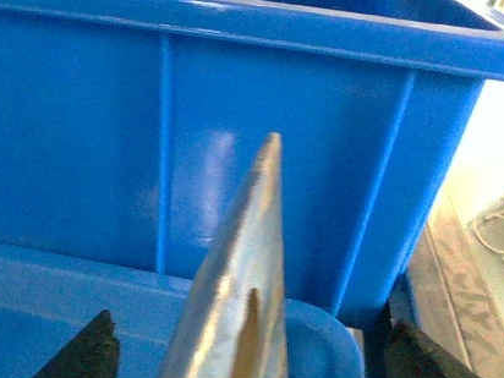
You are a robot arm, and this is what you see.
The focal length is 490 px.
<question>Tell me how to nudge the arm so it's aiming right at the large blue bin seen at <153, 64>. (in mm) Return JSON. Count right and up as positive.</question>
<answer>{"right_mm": -34, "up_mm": 22}</answer>
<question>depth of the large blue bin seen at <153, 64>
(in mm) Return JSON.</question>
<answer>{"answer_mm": 206}</answer>
